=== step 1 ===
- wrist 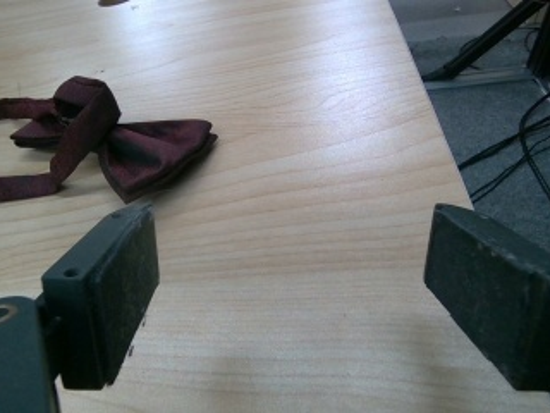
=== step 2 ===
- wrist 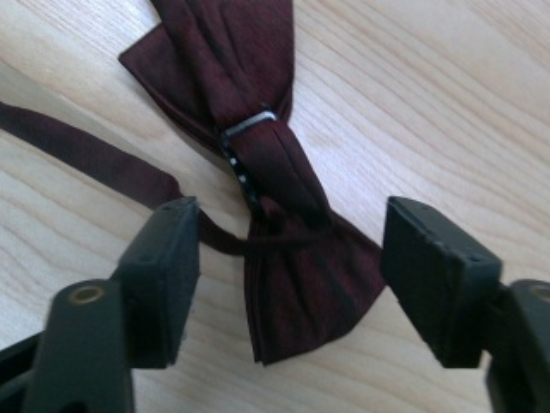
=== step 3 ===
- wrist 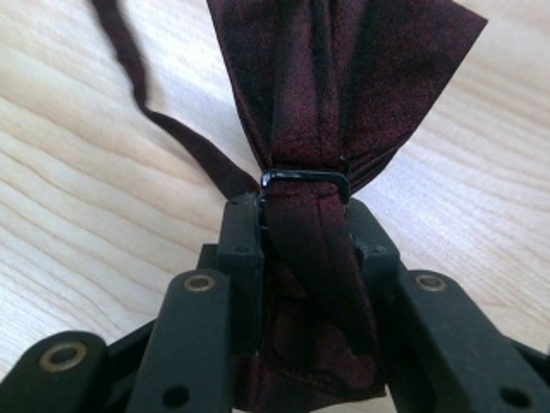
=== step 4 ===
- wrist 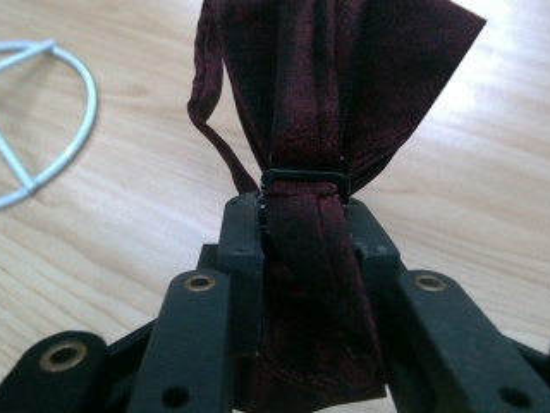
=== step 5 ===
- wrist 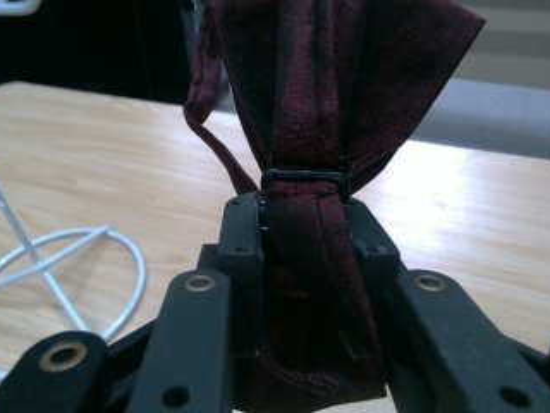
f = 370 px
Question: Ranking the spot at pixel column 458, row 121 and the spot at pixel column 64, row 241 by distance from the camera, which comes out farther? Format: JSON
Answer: {"result": "spot at pixel column 458, row 121"}

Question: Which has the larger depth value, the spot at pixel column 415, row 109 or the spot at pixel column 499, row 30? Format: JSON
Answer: {"result": "spot at pixel column 499, row 30"}

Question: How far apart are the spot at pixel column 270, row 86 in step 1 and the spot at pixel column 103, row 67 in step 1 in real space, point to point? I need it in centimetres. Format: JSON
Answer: {"result_cm": 14.4}

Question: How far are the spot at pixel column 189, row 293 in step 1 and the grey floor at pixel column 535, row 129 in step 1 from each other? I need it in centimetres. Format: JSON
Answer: {"result_cm": 126.5}

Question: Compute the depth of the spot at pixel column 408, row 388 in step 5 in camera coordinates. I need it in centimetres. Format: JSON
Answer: {"result_cm": 6.5}

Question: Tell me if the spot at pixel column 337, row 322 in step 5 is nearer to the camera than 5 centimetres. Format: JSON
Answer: {"result": false}

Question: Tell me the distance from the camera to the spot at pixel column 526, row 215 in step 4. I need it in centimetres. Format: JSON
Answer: {"result_cm": 21.2}

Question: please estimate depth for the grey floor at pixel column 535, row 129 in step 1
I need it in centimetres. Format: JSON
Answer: {"result_cm": 109.8}

